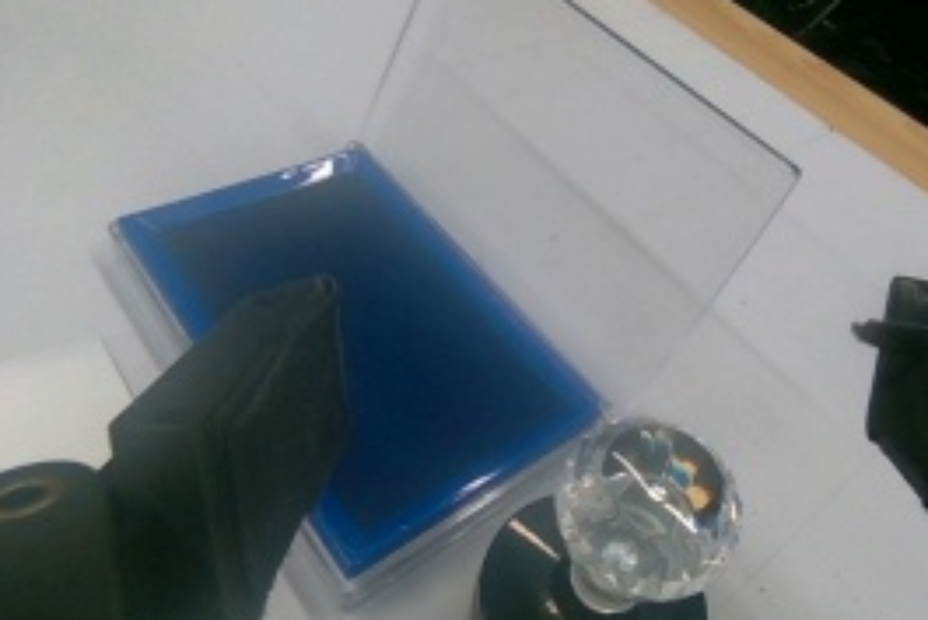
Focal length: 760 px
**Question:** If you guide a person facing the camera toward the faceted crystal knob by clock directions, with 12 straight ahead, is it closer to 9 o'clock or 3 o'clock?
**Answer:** 9 o'clock

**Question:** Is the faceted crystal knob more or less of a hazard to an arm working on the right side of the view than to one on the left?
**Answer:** more

